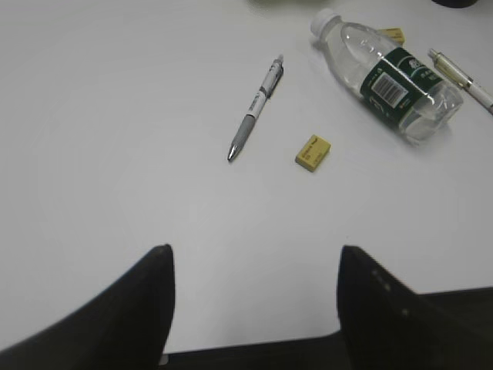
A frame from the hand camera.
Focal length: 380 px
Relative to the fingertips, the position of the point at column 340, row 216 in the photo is higher.
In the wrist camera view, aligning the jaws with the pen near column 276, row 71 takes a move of 28 millimetres to the right and 25 millimetres up.
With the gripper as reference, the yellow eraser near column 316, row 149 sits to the right.
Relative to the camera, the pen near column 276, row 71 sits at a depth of 417 millimetres.
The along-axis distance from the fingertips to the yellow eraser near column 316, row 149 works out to 253 millimetres.
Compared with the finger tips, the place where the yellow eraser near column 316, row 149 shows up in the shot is higher.
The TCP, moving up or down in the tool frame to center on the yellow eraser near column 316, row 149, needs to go 42 millimetres down.
